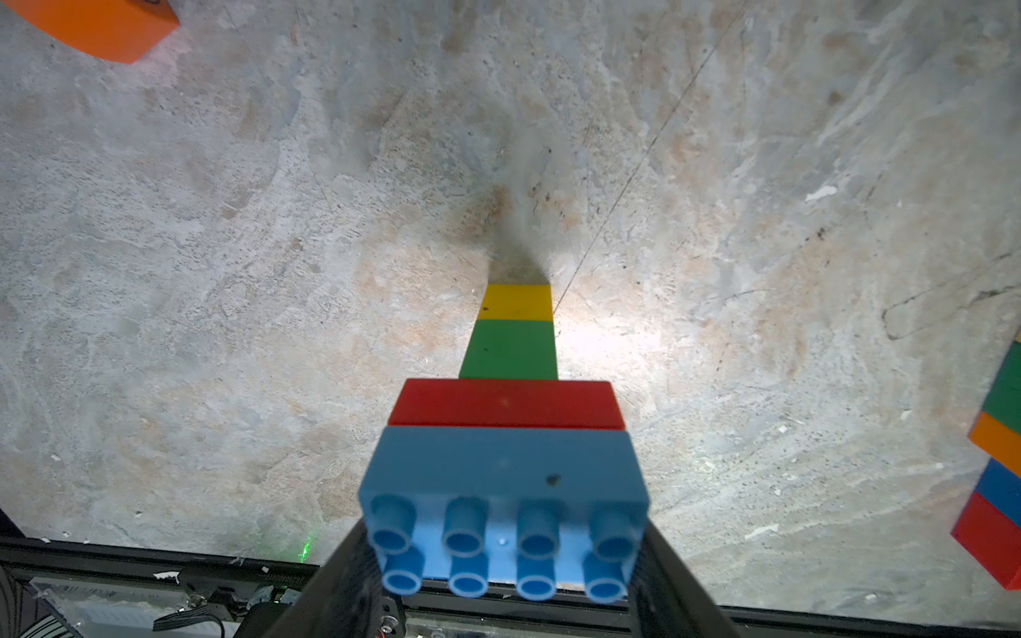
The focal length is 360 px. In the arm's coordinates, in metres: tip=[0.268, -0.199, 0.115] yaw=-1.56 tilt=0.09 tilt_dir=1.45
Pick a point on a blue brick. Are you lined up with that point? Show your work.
Blue brick: at (505, 469)
Spot straight below the gripper: (504, 528)
Gap right in the image ≈ 0.000 m
Gap up in the image ≈ 0.023 m
Image right, in the arm's axes = (cos(yaw), sin(yaw)) = (cos(-1.56), sin(-1.56)) = (0.011, -1.000)
Image up, in the arm's axes = (-sin(yaw), cos(yaw)) = (1.000, 0.011)
Move = gap right · image right + gap up · image up = 0.000 · (0.011, -1.000) + 0.023 · (1.000, 0.011) = (0.023, 0.000) m
New position = tip + move = (0.268, -0.199) + (0.023, 0.000) = (0.291, -0.199) m
Length of the move = √(0.023² + 0.000²) = 0.023 m
Lined up (within 0.02 m)? 0.023 ≥ 0.02, so no
